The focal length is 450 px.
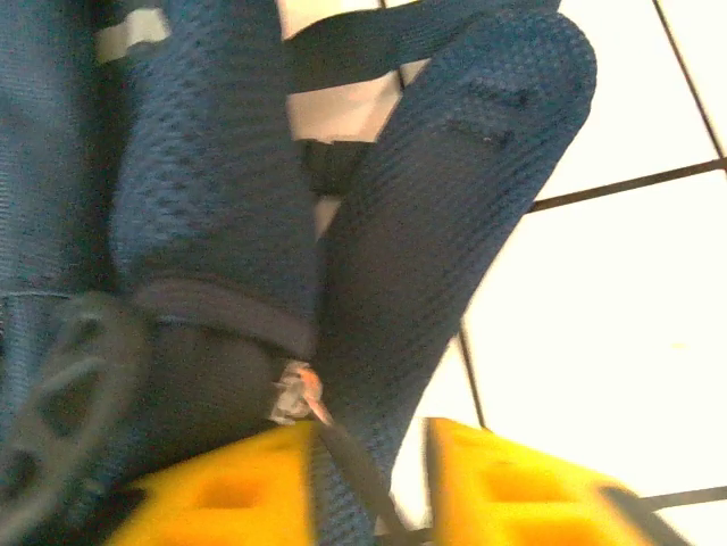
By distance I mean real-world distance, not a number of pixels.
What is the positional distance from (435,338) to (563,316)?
0.044m

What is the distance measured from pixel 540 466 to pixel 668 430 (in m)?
0.095

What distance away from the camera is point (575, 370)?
5.67 inches

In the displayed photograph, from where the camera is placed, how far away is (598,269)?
5.88 inches

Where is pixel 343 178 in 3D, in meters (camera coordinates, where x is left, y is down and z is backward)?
(0.007, -0.037, -0.168)

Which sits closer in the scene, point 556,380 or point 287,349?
point 287,349

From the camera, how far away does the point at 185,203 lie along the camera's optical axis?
8.4cm

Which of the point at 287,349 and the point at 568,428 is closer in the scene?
the point at 287,349

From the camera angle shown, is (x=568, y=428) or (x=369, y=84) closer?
(x=568, y=428)

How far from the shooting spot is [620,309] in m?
0.145

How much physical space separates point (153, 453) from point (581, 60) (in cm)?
16.2

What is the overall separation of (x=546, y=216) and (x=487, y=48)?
0.203 feet

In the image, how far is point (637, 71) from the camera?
0.162 m

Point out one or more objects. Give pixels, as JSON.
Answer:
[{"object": "mesh shoulder strap", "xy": [443, 193]}]

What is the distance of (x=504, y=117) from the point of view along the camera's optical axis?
0.491ft

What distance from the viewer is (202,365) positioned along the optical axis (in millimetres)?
76

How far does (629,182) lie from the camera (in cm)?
15.4

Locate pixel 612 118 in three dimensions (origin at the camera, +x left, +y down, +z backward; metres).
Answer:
(-0.090, -0.057, -0.160)
